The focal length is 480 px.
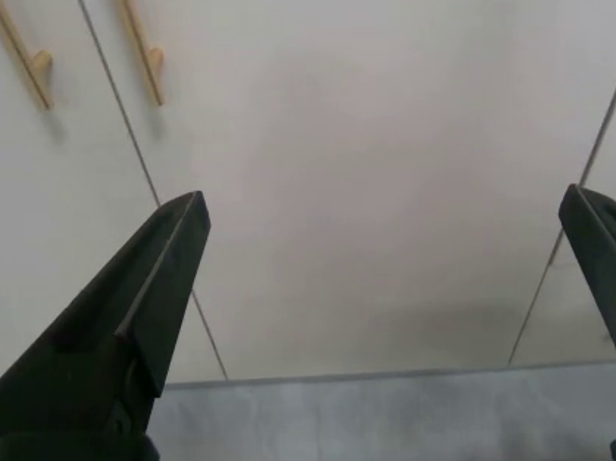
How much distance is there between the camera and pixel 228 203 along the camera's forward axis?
0.439 meters

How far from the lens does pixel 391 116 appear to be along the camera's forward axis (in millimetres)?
373

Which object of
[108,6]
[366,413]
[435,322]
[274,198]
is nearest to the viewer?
[108,6]

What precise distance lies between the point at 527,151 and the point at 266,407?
573 mm

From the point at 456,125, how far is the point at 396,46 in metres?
0.087

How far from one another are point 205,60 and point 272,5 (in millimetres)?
63

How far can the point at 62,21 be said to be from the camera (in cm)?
32.5

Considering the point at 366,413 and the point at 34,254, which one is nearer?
the point at 34,254

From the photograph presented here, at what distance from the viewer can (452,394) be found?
2.470ft

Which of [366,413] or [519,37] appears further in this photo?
[366,413]

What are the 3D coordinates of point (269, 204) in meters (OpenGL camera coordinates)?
(-0.033, 0.024, -0.440)

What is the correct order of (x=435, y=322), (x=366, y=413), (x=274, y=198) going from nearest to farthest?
(x=274, y=198), (x=435, y=322), (x=366, y=413)

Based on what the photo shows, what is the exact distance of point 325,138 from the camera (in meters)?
0.388

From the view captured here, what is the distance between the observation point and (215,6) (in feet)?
1.038

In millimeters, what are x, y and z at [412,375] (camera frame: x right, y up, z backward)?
(176, -241, -783)

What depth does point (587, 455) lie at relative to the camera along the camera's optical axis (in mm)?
673

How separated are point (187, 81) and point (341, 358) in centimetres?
42.3

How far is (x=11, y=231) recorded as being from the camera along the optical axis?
1.529 feet

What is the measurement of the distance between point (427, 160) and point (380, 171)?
0.041m

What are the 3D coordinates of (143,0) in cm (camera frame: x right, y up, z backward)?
(-10.5, 14.8, -31.5)

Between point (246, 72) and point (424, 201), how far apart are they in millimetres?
197

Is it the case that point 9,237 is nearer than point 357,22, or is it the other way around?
point 357,22

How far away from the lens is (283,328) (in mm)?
585
